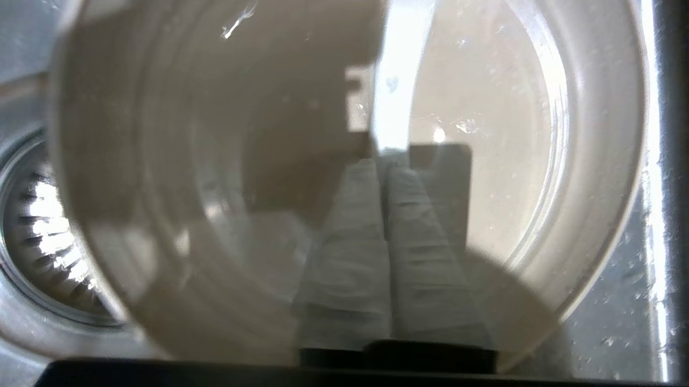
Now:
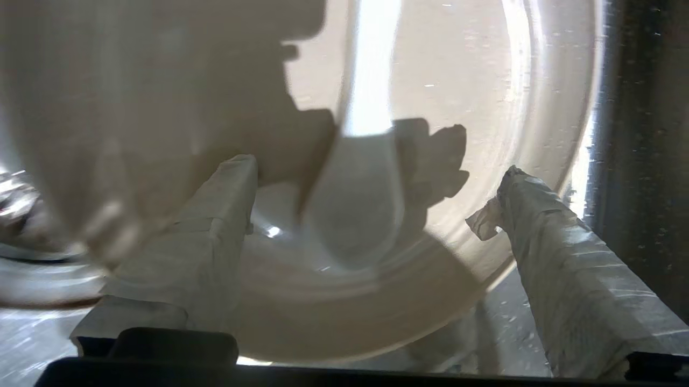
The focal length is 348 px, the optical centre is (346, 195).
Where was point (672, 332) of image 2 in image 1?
on the gripper
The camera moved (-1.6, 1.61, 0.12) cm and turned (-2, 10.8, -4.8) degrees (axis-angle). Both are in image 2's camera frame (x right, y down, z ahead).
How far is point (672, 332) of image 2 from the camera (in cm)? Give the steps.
In image 1: it moves with the camera, so can't triangulate
Depth by eye ~ 7.0 cm
